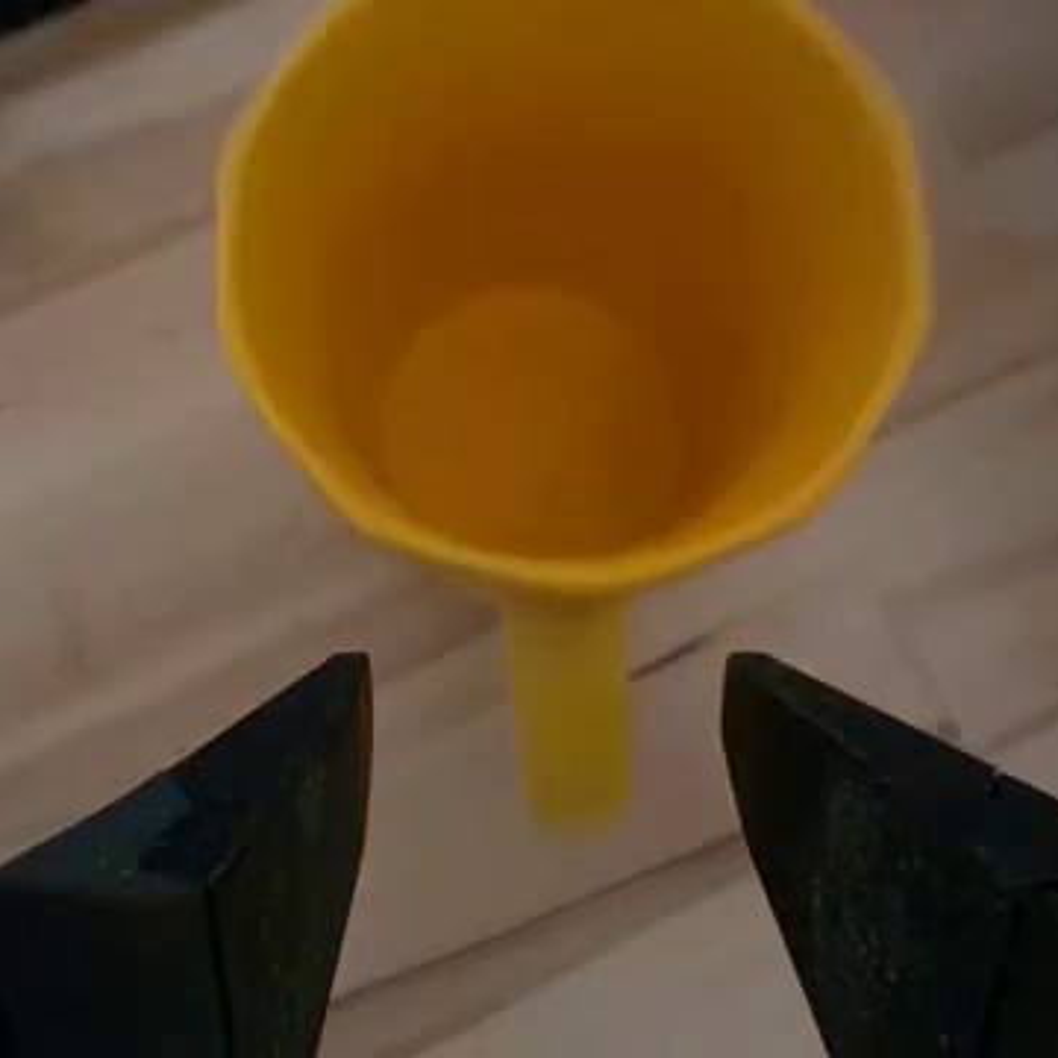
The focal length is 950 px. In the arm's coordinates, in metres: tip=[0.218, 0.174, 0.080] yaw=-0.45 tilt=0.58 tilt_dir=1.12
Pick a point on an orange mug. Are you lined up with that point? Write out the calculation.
Orange mug: pixel (562, 310)
Going straight down, the gripper lands at: (524, 729)
Offset right in the picture ≈ 0.009 m
Offset up in the picture ≈ 0.088 m
Picture right, in the arm's axes = (cos(yaw), sin(yaw)) = (cos(-0.45), sin(-0.45)) = (0.900, -0.435)
Picture up, in the arm's axes = (-sin(yaw), cos(yaw)) = (0.435, 0.900)
Move = offset right × picture right + offset up × picture up = 0.009 × (0.900, -0.435) + 0.088 × (0.435, 0.900) = (0.046, 0.075) m
Goal = tip + move = (0.218, 0.174) + (0.046, 0.075) = (0.264, 0.249) m
Distance to move = √(0.046² + 0.075²) = 0.088 m
Lined up (within 0.02 m)? 0.088 ≥ 0.02, so no
